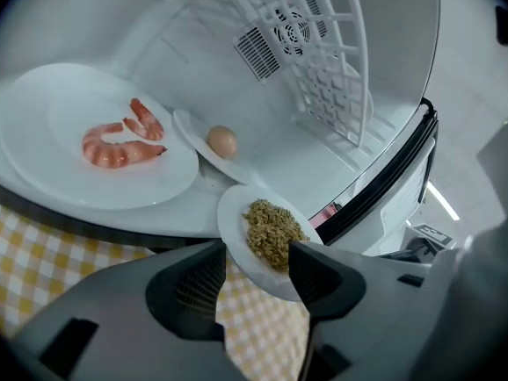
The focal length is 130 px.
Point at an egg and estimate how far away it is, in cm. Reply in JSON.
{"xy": [221, 139], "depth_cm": 17.7}
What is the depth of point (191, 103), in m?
0.191
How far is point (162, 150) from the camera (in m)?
0.091
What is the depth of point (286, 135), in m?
0.306
